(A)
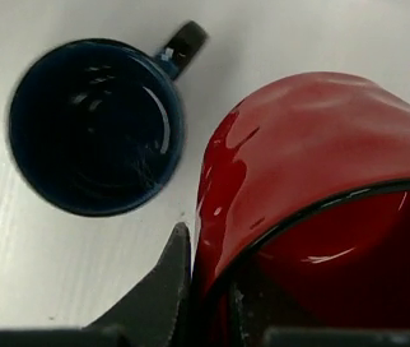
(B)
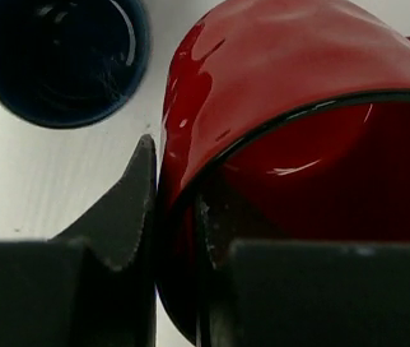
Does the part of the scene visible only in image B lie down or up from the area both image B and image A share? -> down
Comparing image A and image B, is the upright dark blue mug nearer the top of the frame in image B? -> yes
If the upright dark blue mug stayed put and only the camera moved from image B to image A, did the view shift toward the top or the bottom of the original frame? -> the top
